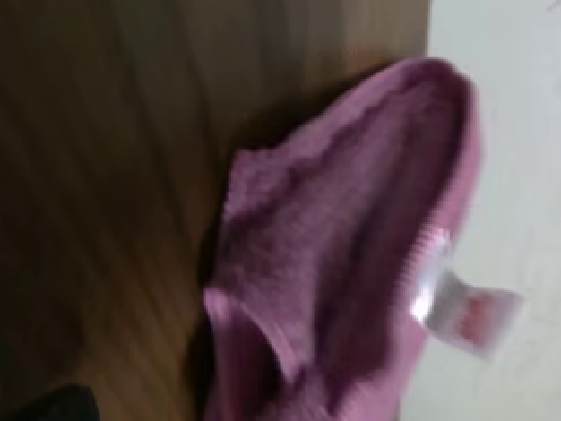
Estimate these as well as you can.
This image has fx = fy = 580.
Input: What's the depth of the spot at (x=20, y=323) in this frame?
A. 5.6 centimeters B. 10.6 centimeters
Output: B
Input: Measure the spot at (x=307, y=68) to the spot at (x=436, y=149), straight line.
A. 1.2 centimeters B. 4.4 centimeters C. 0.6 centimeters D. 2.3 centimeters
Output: B
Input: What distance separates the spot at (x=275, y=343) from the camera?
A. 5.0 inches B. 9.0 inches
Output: A
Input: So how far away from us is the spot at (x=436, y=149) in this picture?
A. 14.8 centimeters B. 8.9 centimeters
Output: A
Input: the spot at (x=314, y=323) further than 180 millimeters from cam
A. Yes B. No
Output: B
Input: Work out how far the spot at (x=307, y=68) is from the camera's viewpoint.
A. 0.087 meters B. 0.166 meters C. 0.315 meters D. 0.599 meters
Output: B
